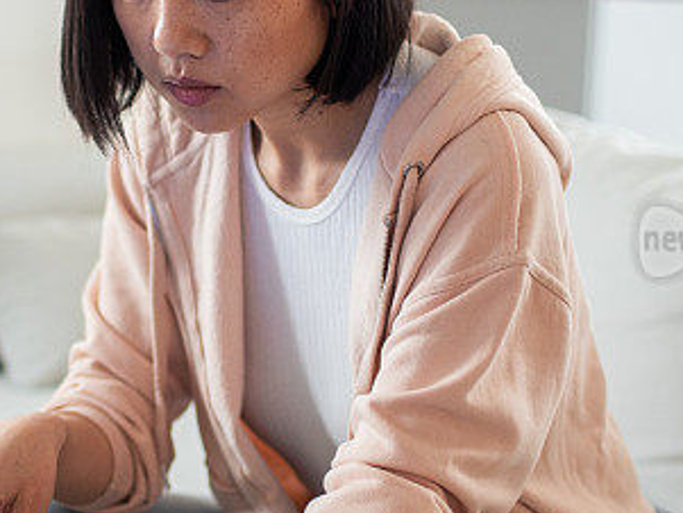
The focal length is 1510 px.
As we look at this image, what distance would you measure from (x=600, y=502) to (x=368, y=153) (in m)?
0.32

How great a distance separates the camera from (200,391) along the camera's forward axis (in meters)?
1.31

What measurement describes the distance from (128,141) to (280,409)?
0.89 ft

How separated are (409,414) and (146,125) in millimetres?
445

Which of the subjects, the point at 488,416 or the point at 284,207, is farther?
the point at 284,207

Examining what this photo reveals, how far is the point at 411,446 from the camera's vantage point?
978 mm

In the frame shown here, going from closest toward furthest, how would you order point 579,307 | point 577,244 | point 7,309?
point 579,307 < point 577,244 < point 7,309

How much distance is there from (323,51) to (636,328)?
2.42 feet

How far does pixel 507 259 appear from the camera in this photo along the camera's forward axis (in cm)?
103

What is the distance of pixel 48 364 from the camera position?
86.4 inches

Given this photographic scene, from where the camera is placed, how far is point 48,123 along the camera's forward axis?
10.1 ft

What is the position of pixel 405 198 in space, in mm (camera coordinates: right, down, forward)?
(45, -42, 1089)

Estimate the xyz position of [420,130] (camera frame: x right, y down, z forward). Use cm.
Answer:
(6, -9, 110)

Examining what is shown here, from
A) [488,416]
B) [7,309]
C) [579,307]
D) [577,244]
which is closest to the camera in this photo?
[488,416]

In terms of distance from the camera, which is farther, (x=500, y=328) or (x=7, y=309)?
(x=7, y=309)

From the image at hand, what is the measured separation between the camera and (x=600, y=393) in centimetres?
121

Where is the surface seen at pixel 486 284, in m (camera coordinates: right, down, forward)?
(0.10, 0.02, 1.03)

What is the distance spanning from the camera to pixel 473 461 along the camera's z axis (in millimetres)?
994

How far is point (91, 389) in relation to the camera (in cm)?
128

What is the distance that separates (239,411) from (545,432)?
1.03 ft

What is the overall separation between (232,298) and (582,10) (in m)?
2.47

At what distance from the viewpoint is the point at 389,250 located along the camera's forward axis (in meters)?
1.11

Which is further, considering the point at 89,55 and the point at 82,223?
the point at 82,223
